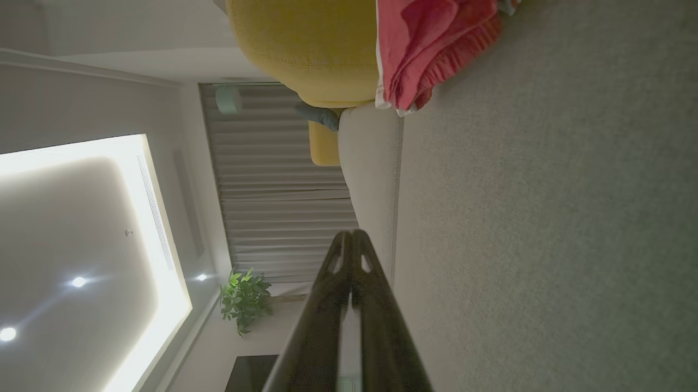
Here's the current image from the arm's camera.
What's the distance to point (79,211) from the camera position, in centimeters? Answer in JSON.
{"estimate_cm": 204.7}

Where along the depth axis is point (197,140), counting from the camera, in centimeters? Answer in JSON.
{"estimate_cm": 361.2}

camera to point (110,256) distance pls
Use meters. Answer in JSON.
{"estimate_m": 2.347}

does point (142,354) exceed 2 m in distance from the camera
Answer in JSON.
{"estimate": true}

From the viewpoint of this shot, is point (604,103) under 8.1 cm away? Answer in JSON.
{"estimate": false}

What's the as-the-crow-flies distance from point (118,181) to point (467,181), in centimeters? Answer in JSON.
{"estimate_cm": 319.0}

